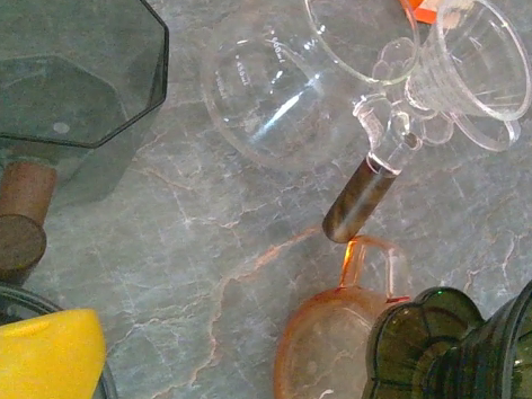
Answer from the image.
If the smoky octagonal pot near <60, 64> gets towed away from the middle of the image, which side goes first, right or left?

Left

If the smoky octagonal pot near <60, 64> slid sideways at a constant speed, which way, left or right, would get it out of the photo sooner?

Left

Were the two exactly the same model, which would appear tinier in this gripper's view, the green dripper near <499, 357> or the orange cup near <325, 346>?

The orange cup

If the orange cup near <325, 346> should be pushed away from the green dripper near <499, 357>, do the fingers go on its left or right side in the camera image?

Right

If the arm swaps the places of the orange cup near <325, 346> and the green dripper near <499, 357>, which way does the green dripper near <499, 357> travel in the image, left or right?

Left

